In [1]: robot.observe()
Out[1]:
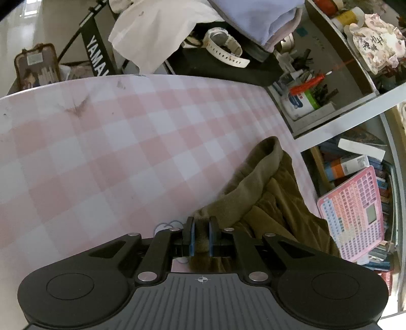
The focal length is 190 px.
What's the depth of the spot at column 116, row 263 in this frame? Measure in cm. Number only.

6.3

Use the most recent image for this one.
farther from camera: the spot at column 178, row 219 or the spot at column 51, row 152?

spot at column 178, row 219

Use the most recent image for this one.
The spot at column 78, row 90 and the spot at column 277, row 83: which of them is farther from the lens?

spot at column 277, row 83

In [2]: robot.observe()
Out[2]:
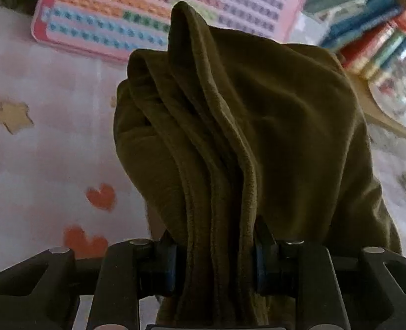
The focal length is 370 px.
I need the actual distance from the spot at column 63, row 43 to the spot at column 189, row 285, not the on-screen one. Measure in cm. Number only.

31.4

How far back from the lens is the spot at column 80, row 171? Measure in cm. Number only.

27.9

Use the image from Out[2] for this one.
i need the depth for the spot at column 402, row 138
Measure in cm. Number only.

71.2

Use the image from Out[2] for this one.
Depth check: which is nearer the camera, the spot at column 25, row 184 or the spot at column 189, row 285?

spot at column 189, row 285

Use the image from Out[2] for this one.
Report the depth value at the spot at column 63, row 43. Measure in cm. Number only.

34.5

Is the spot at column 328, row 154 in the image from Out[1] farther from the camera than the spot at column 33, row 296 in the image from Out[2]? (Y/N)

Y

